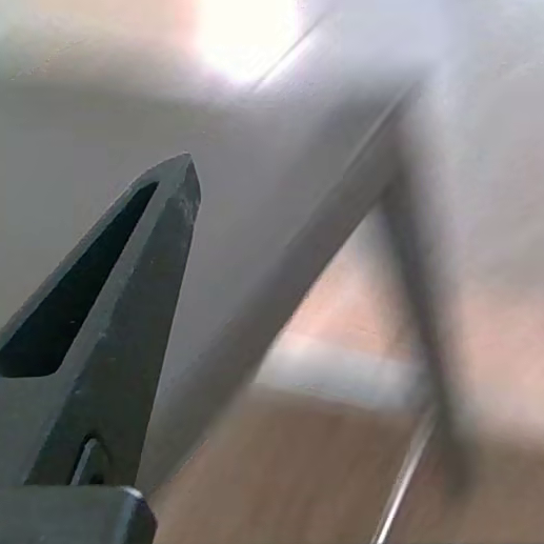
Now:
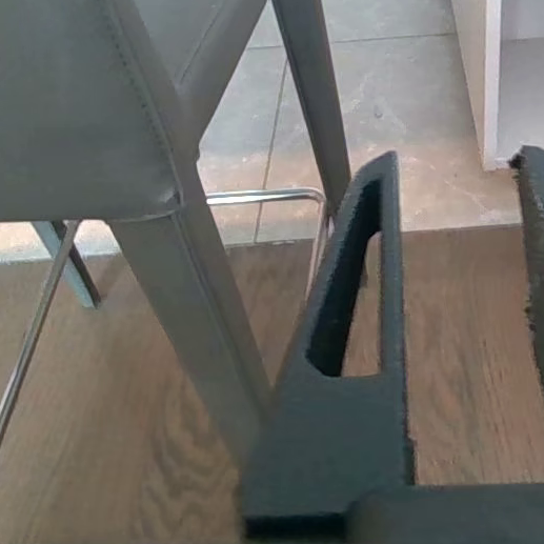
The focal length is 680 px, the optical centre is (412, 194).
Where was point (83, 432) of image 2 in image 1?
out of view
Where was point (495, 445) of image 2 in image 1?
out of view
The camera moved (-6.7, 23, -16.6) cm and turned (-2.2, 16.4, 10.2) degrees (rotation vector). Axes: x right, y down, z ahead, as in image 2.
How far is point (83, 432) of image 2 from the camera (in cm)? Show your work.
In image 1: out of view, so can't triangulate
Depth ≈ 81.2 cm
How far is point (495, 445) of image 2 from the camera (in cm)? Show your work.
In image 1: out of view, so can't triangulate
Depth ≈ 76.8 cm
